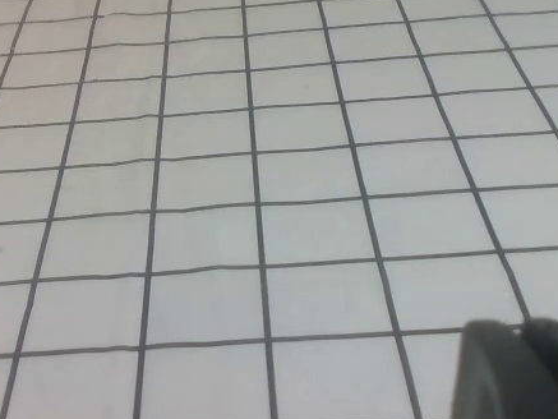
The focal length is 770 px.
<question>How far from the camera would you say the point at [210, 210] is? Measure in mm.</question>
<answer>around 344 millimetres</answer>
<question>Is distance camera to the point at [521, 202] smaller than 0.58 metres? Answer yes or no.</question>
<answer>yes</answer>
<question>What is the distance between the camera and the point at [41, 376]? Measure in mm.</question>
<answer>around 276 millimetres</answer>
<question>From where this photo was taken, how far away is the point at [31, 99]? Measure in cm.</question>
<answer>around 42 centimetres</answer>
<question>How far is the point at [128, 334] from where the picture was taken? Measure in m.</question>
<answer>around 0.29 metres</answer>
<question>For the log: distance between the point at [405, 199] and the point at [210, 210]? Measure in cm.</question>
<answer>around 9 centimetres</answer>
